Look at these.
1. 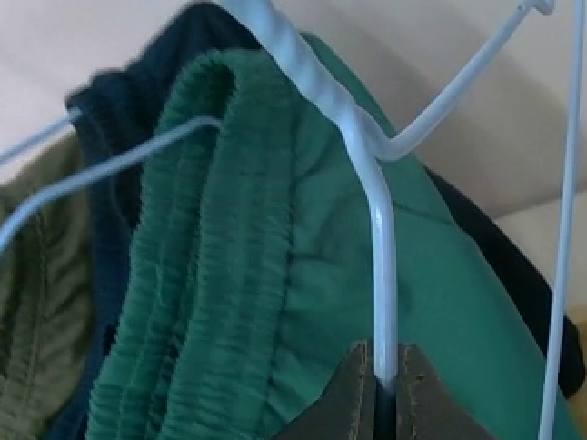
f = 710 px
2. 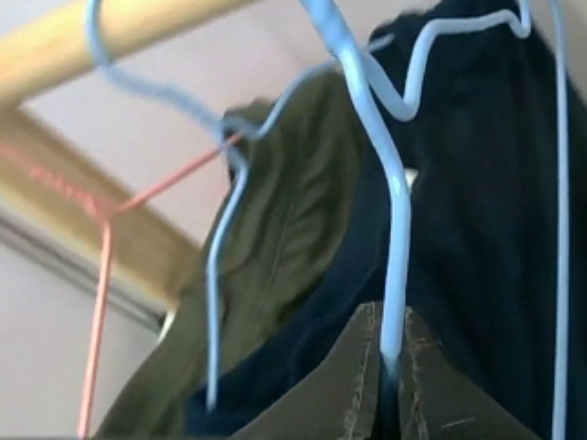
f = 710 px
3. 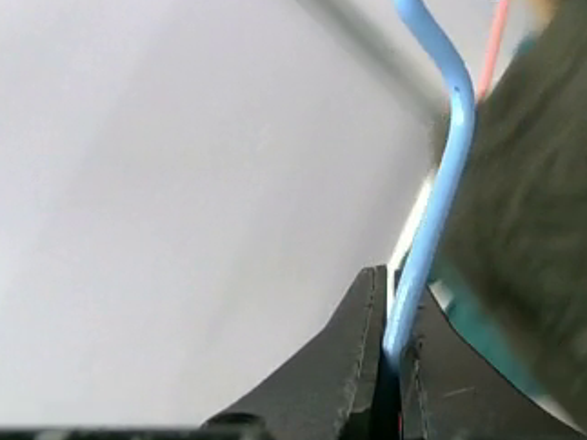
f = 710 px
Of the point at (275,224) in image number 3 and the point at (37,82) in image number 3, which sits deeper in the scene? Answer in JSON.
{"value": "point at (275,224) in image number 3"}
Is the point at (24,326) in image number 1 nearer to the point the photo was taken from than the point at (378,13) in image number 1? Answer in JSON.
{"value": true}
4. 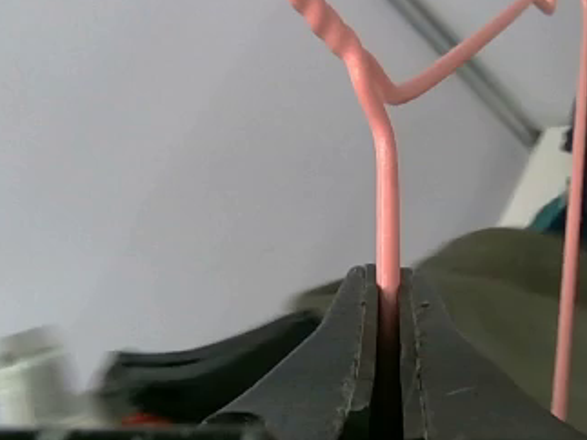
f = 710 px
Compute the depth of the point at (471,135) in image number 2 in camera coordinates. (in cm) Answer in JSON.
{"value_cm": 42.8}
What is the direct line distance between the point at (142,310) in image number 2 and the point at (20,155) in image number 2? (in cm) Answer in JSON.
{"value_cm": 76.3}
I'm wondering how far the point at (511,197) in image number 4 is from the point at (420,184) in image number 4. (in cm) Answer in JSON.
{"value_cm": 18.7}
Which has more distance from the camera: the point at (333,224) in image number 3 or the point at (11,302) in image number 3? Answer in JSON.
{"value": "point at (333,224) in image number 3"}
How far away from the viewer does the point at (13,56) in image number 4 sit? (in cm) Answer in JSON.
{"value_cm": 78.1}
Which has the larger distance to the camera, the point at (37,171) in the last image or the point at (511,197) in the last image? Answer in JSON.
{"value": "point at (511,197) in the last image"}
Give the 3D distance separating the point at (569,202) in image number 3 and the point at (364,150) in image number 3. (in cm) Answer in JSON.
{"value_cm": 71.9}
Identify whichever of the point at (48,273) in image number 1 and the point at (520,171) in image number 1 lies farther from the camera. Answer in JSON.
{"value": "point at (520,171) in image number 1"}
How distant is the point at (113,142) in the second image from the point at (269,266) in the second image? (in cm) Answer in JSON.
{"value_cm": 42.0}
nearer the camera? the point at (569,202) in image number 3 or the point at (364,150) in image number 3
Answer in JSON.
{"value": "point at (569,202) in image number 3"}
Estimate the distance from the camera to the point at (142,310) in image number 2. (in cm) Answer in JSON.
{"value_cm": 110.7}
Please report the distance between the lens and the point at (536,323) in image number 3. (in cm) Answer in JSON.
{"value_cm": 39.5}
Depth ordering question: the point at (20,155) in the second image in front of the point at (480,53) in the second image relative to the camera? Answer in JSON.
{"value": true}
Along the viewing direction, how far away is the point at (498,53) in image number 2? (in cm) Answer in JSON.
{"value_cm": 44.4}
